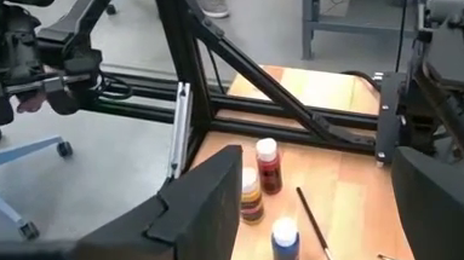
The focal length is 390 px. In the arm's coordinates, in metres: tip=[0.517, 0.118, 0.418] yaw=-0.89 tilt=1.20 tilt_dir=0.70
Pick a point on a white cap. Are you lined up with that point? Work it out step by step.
White cap: at (285, 227)
Spot straight below the gripper: below the picture
Offset right in the picture ≈ -0.029 m
Offset up in the picture ≈ 0.166 m
Picture right, in the arm's axes = (cos(yaw), sin(yaw)) = (cos(-0.89), sin(-0.89)) = (0.629, -0.777)
Picture up, in the arm's axes = (-sin(yaw), cos(yaw)) = (0.777, 0.629)
Move = offset right * picture right + offset up * picture up = -0.029 * (0.629, -0.777) + 0.166 * (0.777, 0.629) = (0.111, 0.127) m
New position = tip + move = (0.517, 0.118) + (0.111, 0.127) = (0.628, 0.245) m
Distance to move = sqrt(0.111^2 + 0.127^2) = 0.169 m
Lined up (within 0.02 m)? 0.169 >= 0.02, so no
